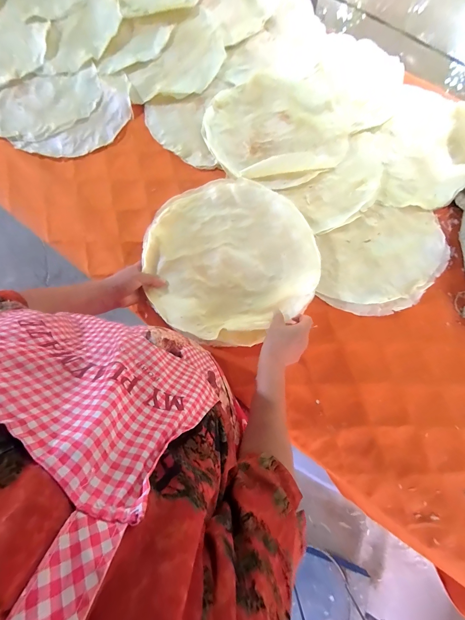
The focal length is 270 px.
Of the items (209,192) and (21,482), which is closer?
(21,482)

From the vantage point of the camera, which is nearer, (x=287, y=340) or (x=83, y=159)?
(x=287, y=340)

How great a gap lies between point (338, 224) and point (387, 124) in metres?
0.34

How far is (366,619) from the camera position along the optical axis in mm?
990

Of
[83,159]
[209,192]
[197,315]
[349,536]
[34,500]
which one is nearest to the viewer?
[34,500]

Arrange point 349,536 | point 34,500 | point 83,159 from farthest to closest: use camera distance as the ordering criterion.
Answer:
1. point 349,536
2. point 83,159
3. point 34,500

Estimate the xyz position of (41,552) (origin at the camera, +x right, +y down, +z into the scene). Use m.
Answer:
(-0.086, 0.109, 0.120)

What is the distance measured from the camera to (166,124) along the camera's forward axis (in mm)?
714

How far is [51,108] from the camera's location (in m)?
0.74

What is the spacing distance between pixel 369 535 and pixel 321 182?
1385mm

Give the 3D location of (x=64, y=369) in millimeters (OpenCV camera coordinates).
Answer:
(-142, 50, 225)

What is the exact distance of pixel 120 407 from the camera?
0.654ft

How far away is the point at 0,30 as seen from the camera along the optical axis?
81.6 cm

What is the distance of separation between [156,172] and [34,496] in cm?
71.6

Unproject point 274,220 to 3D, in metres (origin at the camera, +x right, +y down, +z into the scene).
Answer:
(0.095, -0.203, 0.604)

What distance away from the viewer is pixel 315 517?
3.769ft

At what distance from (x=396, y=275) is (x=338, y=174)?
0.952ft

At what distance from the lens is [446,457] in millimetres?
513

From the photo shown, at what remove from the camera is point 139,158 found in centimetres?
69.1

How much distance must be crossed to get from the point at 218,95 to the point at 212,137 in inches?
5.27

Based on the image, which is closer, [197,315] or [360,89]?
[197,315]

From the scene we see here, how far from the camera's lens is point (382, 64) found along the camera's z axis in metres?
0.77

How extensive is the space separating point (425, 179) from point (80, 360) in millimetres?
853
